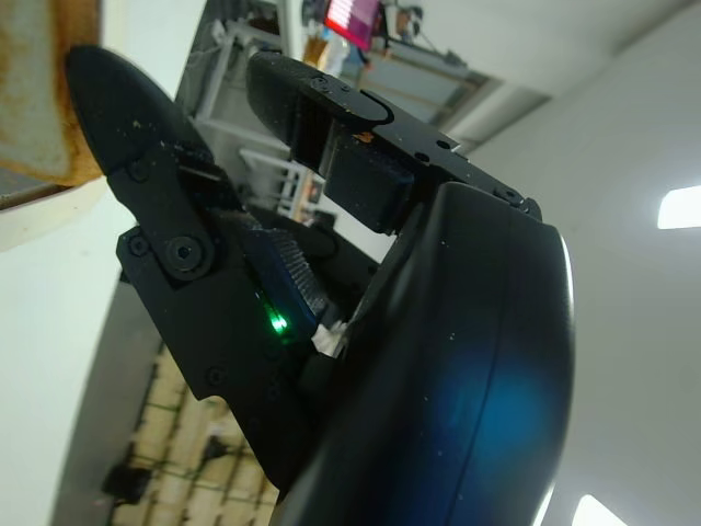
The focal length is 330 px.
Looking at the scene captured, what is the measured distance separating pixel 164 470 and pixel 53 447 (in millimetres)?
2008

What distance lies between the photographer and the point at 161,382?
206.0 cm

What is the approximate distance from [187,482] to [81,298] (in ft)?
7.121

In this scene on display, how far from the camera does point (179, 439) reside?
2022mm

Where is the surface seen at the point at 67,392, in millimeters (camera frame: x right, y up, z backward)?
(-345, -172, -412)

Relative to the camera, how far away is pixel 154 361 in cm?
210.1

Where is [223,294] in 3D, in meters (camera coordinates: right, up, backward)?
(-0.025, -0.008, -0.071)

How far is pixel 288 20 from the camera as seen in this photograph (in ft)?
3.373

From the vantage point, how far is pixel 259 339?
0.229ft

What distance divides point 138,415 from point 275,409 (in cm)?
248.9

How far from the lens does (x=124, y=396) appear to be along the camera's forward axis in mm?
1862

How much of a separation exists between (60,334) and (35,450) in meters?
0.146

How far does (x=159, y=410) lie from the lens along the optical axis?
202.9 cm

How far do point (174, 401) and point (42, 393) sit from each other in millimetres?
1976

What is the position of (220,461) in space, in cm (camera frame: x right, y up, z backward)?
(-73.7, -128.2, -205.4)

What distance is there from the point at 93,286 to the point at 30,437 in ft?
0.587

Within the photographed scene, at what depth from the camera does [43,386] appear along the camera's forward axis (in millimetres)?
358

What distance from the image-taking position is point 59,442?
0.422m
